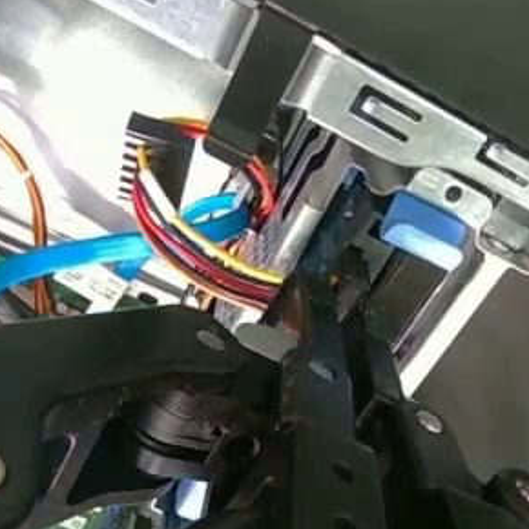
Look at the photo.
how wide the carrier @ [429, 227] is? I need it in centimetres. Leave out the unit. 1.1
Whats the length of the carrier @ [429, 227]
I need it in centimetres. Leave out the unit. 1.7
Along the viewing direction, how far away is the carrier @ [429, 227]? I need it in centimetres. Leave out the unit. 14.0
